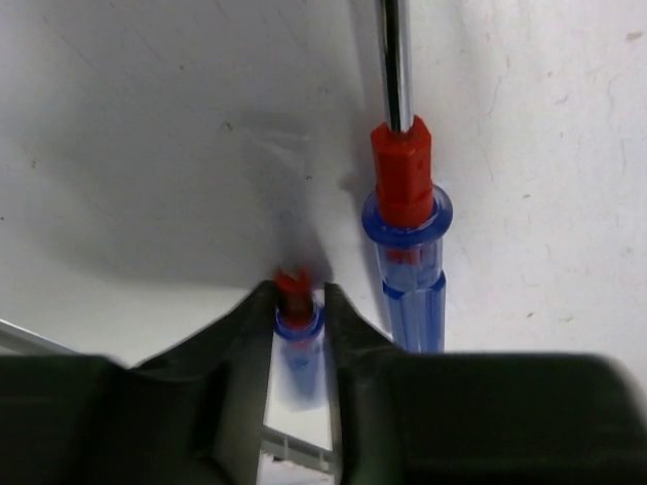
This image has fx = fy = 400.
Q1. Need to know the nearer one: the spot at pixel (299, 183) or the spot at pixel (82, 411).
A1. The spot at pixel (82, 411) is nearer the lens.

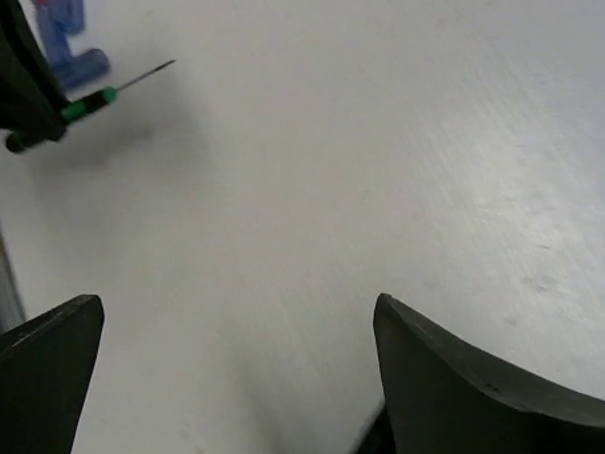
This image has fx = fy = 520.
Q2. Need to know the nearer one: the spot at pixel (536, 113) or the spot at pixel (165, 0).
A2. The spot at pixel (536, 113) is nearer the lens.

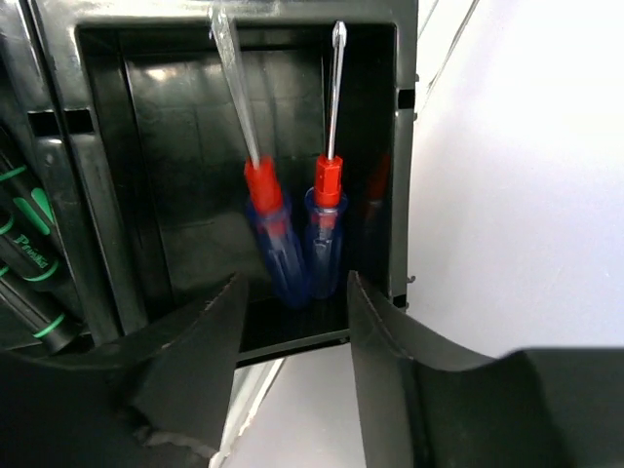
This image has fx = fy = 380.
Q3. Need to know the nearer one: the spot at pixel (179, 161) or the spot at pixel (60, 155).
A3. The spot at pixel (60, 155) is nearer the lens.

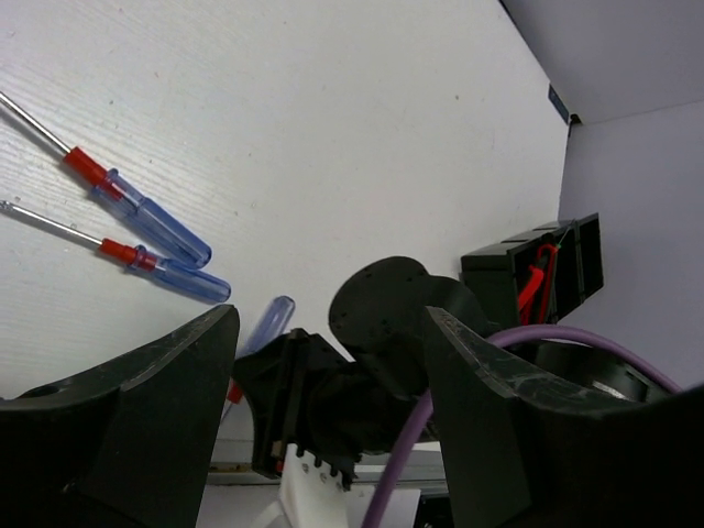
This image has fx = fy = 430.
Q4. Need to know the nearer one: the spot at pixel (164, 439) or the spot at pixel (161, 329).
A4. The spot at pixel (164, 439) is nearer the lens.

